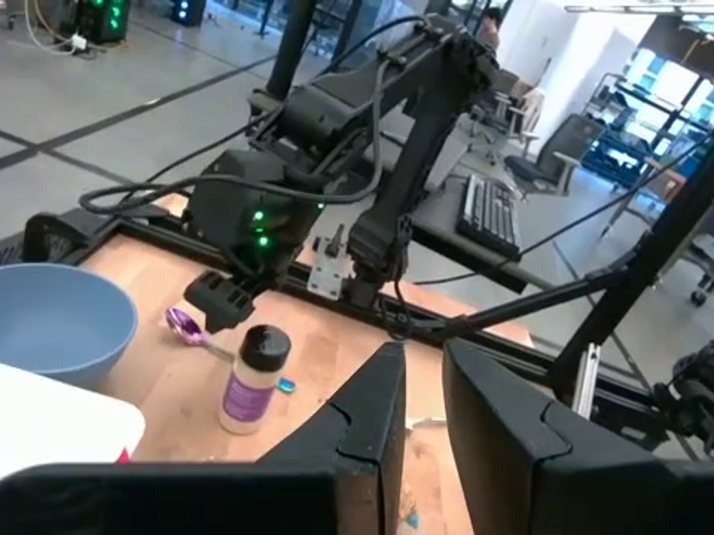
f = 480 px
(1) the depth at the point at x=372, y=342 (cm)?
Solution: It's about 71 cm away.
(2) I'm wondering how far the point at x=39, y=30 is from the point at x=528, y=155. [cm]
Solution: I get 401 cm.
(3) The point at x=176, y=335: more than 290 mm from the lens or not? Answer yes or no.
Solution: yes
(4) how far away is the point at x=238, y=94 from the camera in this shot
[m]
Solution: It's 4.50 m away.
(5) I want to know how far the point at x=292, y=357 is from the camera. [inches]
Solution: The camera is 24 in from the point at x=292, y=357.
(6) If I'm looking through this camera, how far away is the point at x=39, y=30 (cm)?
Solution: I'd estimate 371 cm.
